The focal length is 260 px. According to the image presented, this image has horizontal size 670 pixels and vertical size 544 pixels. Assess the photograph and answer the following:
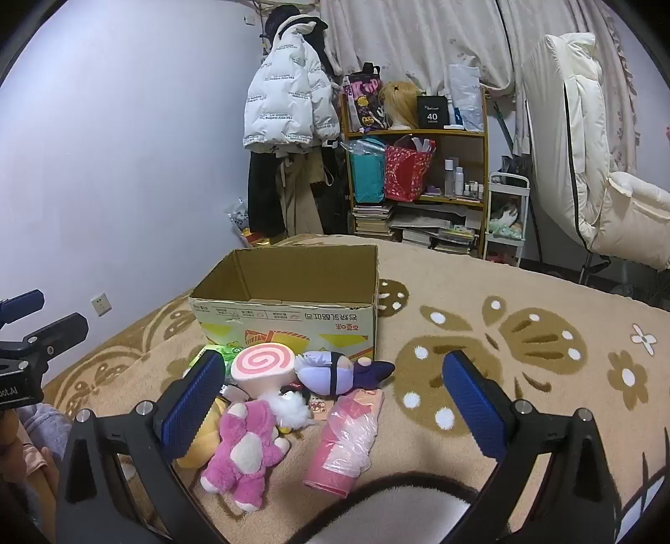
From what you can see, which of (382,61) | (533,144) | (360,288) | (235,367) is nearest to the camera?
(235,367)

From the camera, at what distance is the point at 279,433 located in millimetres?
246

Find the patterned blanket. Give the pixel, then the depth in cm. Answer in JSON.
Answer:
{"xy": [524, 301], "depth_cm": 38.6}

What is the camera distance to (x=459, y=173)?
3.543 ft

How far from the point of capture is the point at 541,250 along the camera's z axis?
1.094 metres

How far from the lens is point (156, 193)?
0.995 meters

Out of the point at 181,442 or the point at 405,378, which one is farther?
the point at 405,378

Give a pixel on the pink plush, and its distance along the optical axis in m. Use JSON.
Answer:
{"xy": [247, 452], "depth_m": 0.189}

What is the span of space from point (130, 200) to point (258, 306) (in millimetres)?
1138

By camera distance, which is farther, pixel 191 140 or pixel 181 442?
pixel 191 140

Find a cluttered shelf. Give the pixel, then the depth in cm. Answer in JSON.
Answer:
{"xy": [419, 163], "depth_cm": 100.6}

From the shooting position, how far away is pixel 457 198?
106.4cm

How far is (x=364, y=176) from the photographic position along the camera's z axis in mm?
1163

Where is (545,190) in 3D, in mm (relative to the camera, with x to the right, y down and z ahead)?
(858, -357, 747)

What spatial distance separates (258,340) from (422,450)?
0.238 metres

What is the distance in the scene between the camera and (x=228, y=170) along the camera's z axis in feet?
4.208

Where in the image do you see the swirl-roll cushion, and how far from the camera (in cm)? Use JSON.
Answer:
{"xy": [264, 362], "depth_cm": 28.3}

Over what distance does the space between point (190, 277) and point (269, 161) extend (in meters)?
0.748

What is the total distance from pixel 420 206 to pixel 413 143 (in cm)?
32.2

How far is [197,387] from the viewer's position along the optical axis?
7.7 centimetres

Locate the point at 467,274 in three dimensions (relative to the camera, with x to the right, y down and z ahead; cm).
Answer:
(28.0, -0.6, 49.4)
